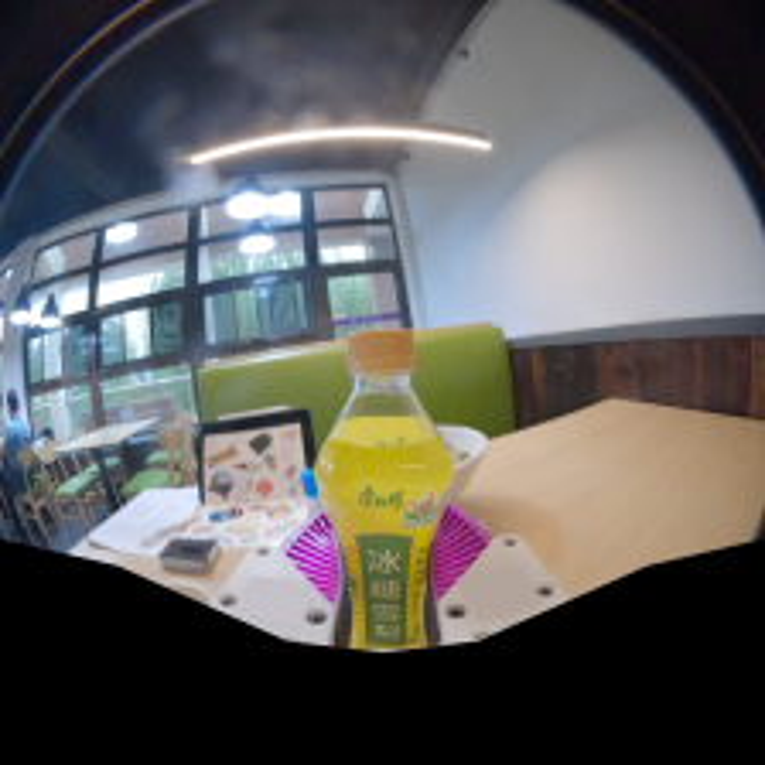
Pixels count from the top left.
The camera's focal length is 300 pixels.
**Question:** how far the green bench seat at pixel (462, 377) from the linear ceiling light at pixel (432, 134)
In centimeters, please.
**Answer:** About 105.1 cm

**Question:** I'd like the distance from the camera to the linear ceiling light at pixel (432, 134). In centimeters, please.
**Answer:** About 85.8 cm

